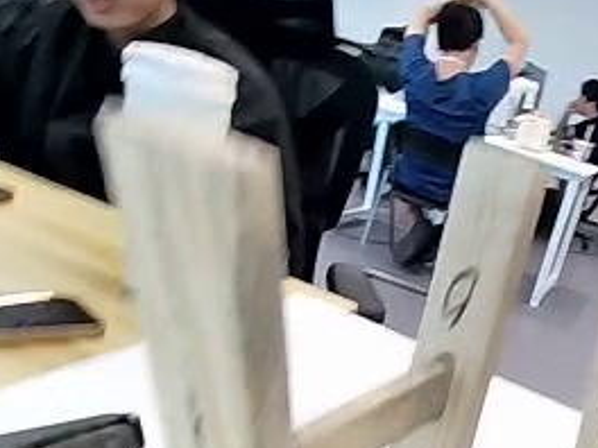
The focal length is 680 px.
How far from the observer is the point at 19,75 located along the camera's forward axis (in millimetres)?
1076

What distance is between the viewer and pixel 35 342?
538 millimetres

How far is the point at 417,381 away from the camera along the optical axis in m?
0.246

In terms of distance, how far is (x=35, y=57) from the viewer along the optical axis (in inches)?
42.08

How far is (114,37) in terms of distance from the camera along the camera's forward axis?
1.001 m

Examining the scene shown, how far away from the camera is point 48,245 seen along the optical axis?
0.735 metres

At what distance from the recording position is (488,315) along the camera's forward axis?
246 millimetres

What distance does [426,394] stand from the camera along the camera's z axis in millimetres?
249
